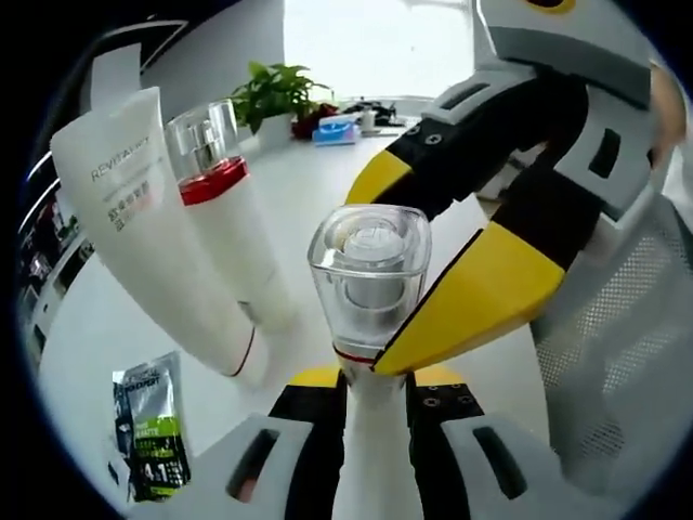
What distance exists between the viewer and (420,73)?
4.556 ft

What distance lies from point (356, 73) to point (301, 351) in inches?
84.88

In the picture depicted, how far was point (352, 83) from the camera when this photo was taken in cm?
152.1

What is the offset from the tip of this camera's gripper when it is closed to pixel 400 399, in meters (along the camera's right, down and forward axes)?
(0.023, 0.034, 0.005)

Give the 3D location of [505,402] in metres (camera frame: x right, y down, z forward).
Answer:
(0.094, 0.092, 0.116)

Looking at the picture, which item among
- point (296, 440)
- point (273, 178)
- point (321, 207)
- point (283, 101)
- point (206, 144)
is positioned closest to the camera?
point (296, 440)

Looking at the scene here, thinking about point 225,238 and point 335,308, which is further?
point 225,238

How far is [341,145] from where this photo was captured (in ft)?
2.066

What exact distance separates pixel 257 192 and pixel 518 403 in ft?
1.613

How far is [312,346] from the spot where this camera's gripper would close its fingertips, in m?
0.055

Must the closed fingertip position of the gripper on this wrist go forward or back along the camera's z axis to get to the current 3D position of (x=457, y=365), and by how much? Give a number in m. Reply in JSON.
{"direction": "forward", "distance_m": 0.019}

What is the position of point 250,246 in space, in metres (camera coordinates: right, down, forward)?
(-0.068, -0.012, 0.121)

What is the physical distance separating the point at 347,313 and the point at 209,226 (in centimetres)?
8.8

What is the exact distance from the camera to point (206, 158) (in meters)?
0.085

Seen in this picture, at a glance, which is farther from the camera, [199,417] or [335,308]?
[199,417]

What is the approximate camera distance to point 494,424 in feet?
0.172

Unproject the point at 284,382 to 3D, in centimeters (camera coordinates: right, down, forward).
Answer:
(-5.9, 8.1, 13.9)

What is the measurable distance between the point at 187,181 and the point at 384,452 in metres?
0.184

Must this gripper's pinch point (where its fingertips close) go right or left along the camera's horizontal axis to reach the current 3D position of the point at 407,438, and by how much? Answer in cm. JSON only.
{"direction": "right", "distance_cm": 2.7}

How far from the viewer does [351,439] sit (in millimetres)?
110

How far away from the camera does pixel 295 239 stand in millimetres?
264

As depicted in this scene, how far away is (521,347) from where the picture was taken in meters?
0.145

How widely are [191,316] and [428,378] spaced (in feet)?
0.365

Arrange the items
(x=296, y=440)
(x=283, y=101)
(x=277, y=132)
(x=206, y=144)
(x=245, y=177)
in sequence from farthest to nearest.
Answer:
(x=277, y=132) > (x=283, y=101) > (x=245, y=177) > (x=206, y=144) > (x=296, y=440)

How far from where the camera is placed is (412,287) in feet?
0.186

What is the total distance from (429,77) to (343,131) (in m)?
1.572

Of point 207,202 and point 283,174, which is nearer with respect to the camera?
point 207,202
